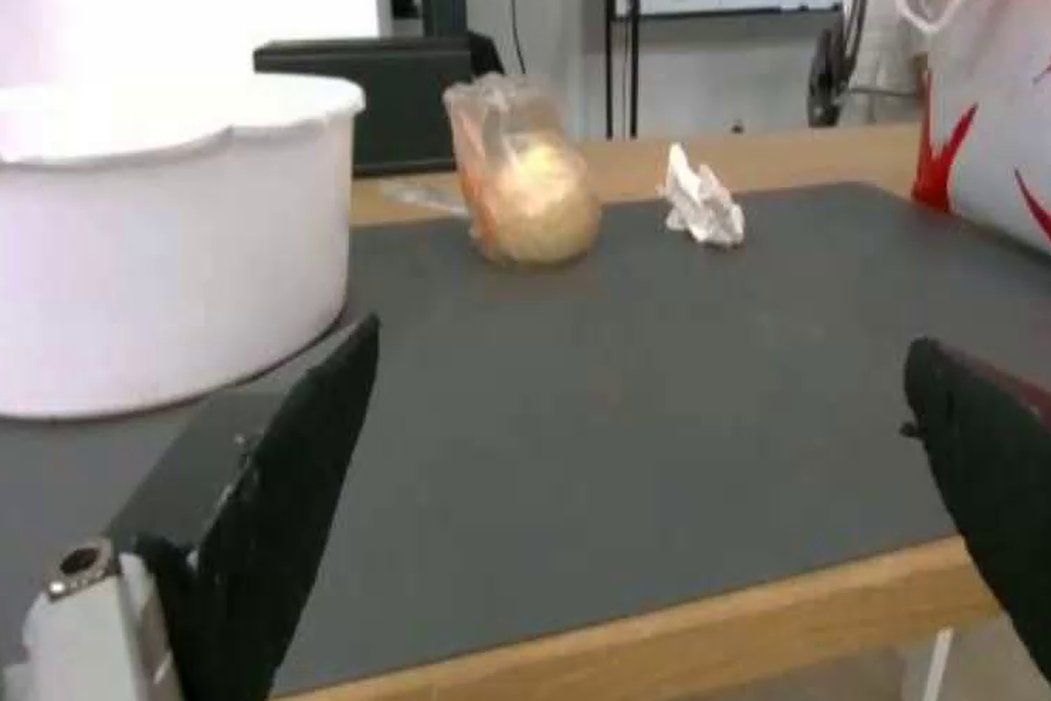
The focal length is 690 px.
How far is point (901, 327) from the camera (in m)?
0.374
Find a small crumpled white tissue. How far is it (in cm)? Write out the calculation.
Position in the image: (704, 203)
Edges: (662, 190), (735, 200)
Size in the image = √((735 - 662)² + (200 - 190)²) = 74 px
True size ≈ 5.4 cm
Depth = focal length · true size / size in the image = 690 · 5.4 / 74 = 50.4 cm
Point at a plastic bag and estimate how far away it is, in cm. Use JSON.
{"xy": [519, 188], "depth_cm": 43.6}
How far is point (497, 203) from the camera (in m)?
0.432
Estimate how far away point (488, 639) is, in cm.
20.3
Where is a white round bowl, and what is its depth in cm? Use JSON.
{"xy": [119, 250], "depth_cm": 27.0}
